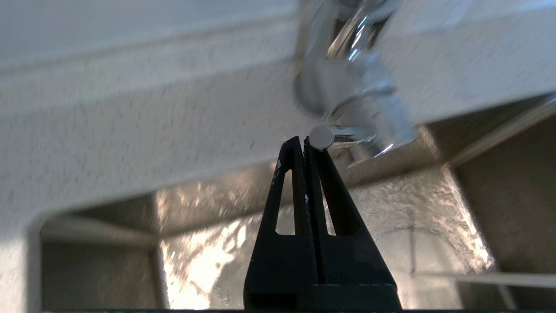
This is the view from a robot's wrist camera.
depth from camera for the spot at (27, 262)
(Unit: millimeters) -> The z-distance from the camera to the spot at (27, 262) is 224mm.
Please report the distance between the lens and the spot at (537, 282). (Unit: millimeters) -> The spot at (537, 282) sits 366mm from the camera.
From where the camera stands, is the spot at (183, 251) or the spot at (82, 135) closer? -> Of the spot at (183, 251) and the spot at (82, 135), the camera is closer to the spot at (82, 135).
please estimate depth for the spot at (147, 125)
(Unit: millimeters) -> The spot at (147, 125) lies at roughly 259mm from the camera.
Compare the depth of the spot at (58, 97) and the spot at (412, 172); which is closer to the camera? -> Comparing how far the spot at (58, 97) and the spot at (412, 172) are from the camera, the nearer is the spot at (58, 97).
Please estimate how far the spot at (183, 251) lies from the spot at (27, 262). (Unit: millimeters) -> The estimated distance from the spot at (27, 262) to the spot at (183, 251) is 230mm.
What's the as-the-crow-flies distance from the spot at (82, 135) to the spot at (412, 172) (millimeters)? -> The distance of the spot at (82, 135) from the spot at (412, 172) is about 455mm.
